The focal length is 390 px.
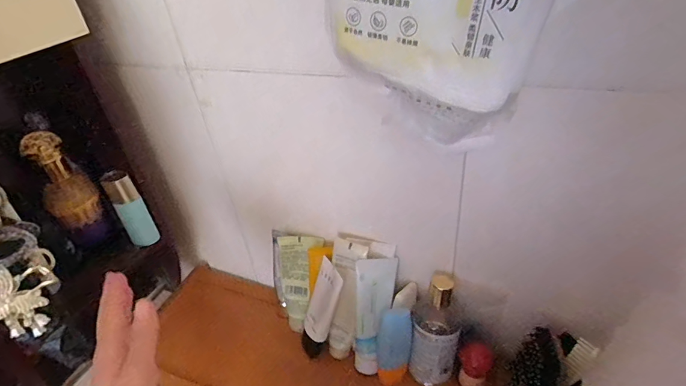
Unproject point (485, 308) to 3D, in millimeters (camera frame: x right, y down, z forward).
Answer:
(167, 135, 462)

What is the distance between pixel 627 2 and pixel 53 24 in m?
0.459

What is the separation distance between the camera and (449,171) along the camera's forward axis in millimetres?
377

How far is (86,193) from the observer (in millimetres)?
467

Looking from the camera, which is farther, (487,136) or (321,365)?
(321,365)

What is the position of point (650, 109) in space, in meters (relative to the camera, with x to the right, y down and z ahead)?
(0.238, -0.065, 0.306)

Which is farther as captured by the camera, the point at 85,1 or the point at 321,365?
the point at 321,365

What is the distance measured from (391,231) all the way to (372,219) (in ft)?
0.084

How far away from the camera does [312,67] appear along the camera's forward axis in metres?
0.373

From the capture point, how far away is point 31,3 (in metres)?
0.355

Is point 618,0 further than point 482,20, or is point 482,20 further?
point 618,0

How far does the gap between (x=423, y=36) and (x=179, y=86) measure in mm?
325

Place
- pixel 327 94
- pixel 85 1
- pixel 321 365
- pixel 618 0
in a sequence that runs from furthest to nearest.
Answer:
pixel 321 365
pixel 85 1
pixel 327 94
pixel 618 0

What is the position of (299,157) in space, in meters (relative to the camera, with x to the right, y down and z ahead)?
(-0.050, -0.041, 0.459)

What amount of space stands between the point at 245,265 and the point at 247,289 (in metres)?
0.040

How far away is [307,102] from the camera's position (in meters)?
0.406

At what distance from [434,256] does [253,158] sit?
248 millimetres

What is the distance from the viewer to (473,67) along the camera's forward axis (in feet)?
0.749

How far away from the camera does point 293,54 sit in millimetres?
376

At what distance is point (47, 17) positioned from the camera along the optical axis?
364 millimetres

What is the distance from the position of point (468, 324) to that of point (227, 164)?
35.6 centimetres

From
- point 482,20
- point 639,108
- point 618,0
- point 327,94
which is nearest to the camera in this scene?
point 482,20

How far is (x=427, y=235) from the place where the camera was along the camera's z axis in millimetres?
444
